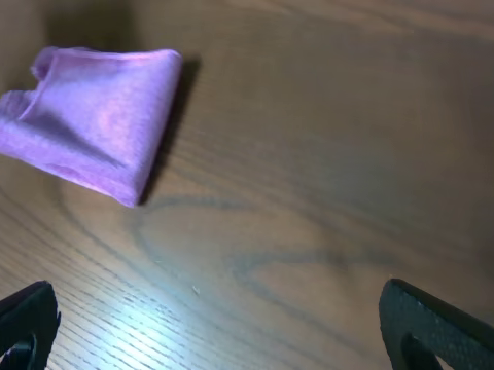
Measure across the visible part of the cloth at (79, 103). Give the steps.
True size ≈ 11.8 cm
Endpoints: (51, 173), (100, 53)
Size in pixels = √((100 - 51)² + (173 - 53)²) = 130 px
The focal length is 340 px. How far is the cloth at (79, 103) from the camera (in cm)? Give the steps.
Distance from the camera = focal length · true size / size in pixels = 340 · 11.8 / 130 = 30.9 cm
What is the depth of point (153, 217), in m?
0.278
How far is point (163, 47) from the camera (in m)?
0.325
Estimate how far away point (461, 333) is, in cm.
6.3
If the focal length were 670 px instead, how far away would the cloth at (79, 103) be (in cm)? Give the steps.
Distance from the camera = focal length · true size / size in pixels = 670 · 11.8 / 130 = 60.8 cm
